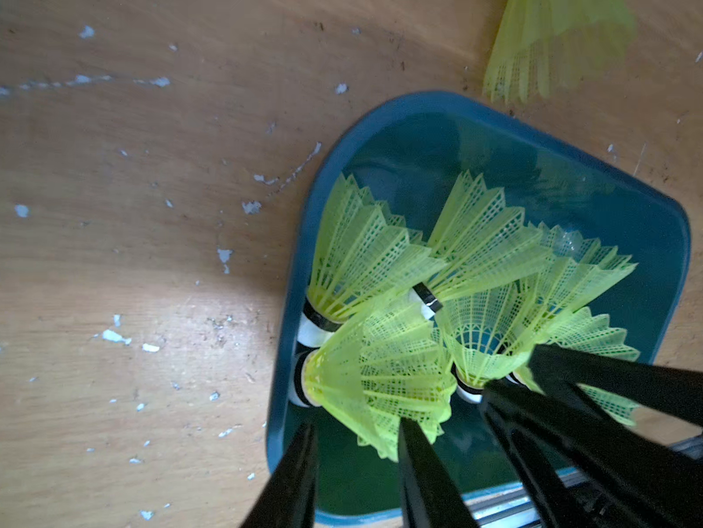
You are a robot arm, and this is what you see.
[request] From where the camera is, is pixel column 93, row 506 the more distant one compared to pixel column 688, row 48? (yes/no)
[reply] no
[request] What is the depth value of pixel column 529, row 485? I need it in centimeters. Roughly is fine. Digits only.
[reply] 11
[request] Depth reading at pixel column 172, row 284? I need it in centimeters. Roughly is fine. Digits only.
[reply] 14
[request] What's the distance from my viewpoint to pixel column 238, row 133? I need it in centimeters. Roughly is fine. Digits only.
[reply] 14
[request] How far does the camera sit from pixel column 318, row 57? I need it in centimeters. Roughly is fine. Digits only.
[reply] 14
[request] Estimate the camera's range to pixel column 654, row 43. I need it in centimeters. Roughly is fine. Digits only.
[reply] 22
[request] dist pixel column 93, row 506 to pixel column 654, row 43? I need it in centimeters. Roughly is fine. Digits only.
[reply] 45
